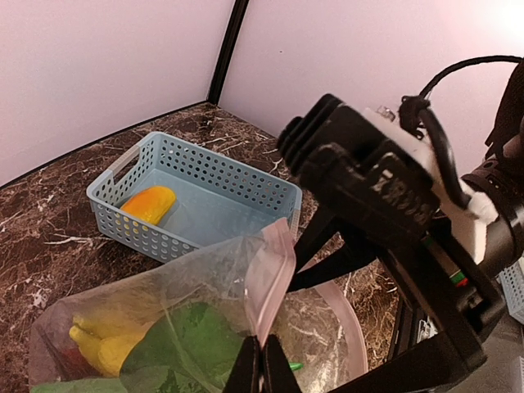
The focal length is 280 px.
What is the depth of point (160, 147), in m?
0.508
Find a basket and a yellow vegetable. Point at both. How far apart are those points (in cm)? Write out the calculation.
Basket: at (228, 200), depth ~ 53.7 cm
Yellow vegetable: at (151, 202), depth ~ 40.8 cm
Difference in the image plane ~ 10.5 cm
Depth difference = 53.7 - 40.8 = 12.9 cm
Straight-line distance = sqrt(difference in the image plane**2 + depth difference**2) = sqrt(10.5**2 + 12.9**2) = 16.6 cm
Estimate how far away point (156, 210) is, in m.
0.408
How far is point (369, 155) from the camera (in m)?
0.066
